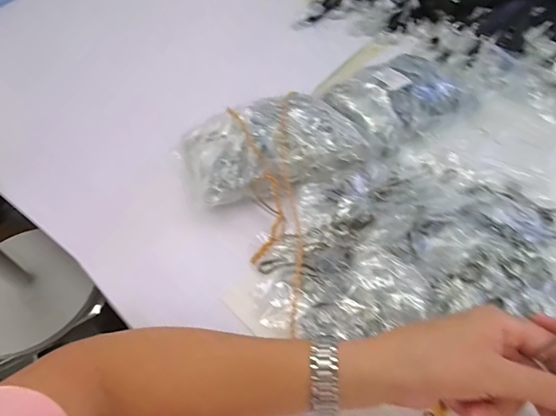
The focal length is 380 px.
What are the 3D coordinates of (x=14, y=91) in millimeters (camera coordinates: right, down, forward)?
(-1019, -449, 1462)

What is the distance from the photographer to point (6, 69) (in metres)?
1.337

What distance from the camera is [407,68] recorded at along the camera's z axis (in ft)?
1.948

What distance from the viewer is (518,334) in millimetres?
293

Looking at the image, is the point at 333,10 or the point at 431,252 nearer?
the point at 431,252

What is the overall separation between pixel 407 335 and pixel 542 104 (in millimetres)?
518

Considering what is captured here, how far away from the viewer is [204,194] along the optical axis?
18.68 inches

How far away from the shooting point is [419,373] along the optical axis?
274 mm

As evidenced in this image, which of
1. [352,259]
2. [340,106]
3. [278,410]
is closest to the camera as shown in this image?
[278,410]

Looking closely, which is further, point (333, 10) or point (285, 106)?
point (333, 10)

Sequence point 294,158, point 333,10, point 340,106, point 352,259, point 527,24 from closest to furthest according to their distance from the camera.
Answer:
point 352,259
point 294,158
point 340,106
point 527,24
point 333,10

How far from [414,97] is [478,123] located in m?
0.112

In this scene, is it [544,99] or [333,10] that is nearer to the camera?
[544,99]

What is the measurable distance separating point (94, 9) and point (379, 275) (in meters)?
1.895

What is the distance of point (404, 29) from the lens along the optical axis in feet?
2.610

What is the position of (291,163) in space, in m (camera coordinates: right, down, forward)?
(0.018, -0.060, 0.507)

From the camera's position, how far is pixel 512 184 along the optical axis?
51.3 cm

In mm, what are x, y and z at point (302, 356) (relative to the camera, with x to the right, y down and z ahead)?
(21, 126, 321)

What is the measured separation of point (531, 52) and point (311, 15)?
0.445m

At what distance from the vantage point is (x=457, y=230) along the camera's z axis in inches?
17.23

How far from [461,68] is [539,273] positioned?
416 millimetres

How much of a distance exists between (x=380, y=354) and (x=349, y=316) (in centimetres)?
11.2

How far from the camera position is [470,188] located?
0.502m
